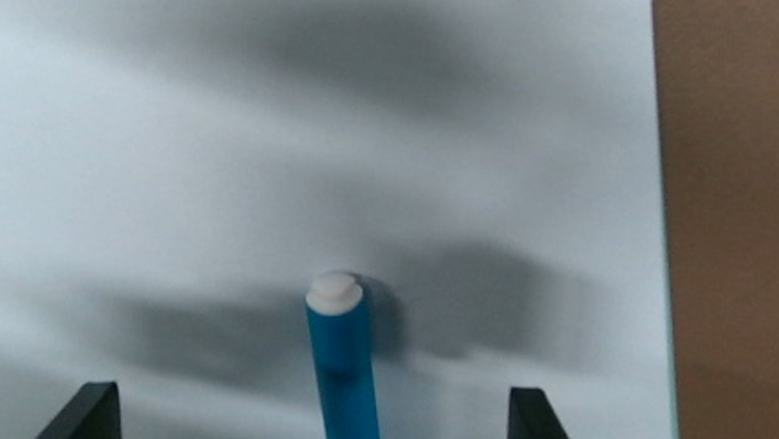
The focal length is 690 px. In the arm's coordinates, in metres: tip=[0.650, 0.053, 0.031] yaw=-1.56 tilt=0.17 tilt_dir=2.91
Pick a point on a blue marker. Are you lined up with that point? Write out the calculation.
Blue marker: at (336, 304)
Spot straight below the gripper: (327, 362)
Gap right in the image ≈ 0.002 m
Gap up in the image ≈ 0.015 m
Image right, in the arm's axes = (cos(yaw), sin(yaw)) = (cos(-1.56), sin(-1.56)) = (0.011, -1.000)
Image up, in the arm's axes = (-sin(yaw), cos(yaw)) = (1.000, 0.011)
Move = gap right * image right + gap up * image up = 0.002 * (0.011, -1.000) + 0.015 * (1.000, 0.011) = (0.015, -0.002) m
Target = tip + move = (0.650, 0.053) + (0.015, -0.002) = (0.665, 0.051) m
Distance to move = sqrt(0.015^2 + (-0.002)^2) = 0.015 m
Lined up (within 0.02 m)? 0.015 < 0.02, so yes
